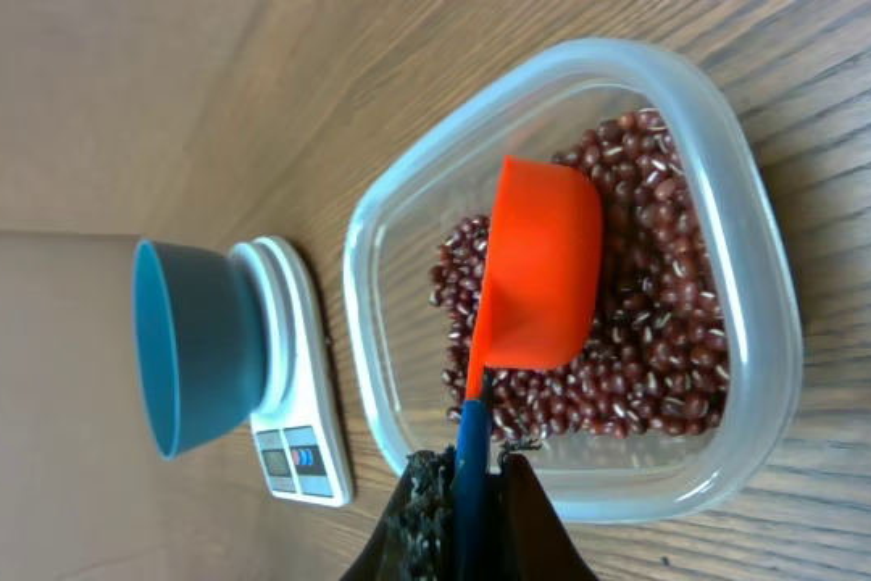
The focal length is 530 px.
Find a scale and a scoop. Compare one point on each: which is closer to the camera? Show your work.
Scale: at (295, 428), depth: about 40.8 cm
Scoop: at (544, 250), depth: about 13.8 cm
Comparison: 13.8 < 40.8
Closer: scoop
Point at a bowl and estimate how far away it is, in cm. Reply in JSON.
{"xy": [650, 476], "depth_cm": 12.1}
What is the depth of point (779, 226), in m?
0.158
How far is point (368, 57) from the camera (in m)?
0.334
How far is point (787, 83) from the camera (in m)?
0.154
